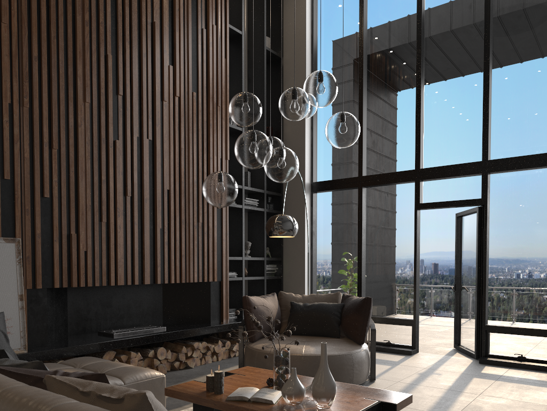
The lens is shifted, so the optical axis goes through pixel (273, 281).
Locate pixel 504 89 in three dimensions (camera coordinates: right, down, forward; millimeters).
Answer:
(2849, -2372, 5766)

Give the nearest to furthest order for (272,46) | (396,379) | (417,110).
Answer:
1. (396,379)
2. (417,110)
3. (272,46)

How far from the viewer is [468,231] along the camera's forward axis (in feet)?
21.0

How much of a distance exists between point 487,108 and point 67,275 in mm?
5245

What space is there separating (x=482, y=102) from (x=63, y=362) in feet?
18.6

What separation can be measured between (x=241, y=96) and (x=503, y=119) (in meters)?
4.05

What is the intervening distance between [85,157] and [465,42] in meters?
4.92

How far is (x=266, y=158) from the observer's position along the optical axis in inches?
114

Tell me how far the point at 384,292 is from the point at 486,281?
1420mm

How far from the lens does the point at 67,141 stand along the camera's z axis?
4474mm

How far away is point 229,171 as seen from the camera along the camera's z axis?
6.86 meters

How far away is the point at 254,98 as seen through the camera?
3252 millimetres

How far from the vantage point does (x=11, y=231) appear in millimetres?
4085

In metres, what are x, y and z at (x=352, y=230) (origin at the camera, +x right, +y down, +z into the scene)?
(1.20, -0.78, 7.08)

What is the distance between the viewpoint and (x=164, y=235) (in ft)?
17.8

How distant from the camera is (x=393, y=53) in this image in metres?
6.61

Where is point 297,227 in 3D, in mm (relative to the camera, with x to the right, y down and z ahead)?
(228, -518, 4491)

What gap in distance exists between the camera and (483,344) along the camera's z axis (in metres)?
5.90

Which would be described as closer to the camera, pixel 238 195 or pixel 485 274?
pixel 485 274

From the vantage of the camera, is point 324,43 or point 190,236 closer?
point 190,236

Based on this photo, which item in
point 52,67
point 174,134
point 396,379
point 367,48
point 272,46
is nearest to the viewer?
point 52,67

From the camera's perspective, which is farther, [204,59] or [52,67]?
[204,59]

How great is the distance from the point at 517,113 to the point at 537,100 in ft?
0.78
